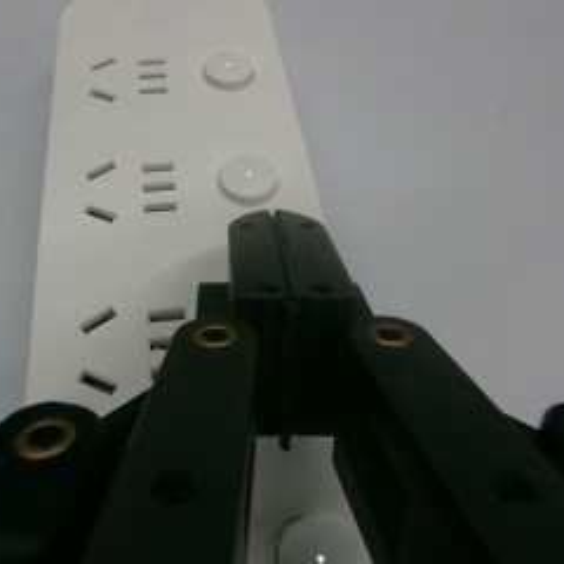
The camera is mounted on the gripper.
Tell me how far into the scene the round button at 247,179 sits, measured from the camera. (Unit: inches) 4.9 inches
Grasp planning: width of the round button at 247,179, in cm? 1.4 centimeters
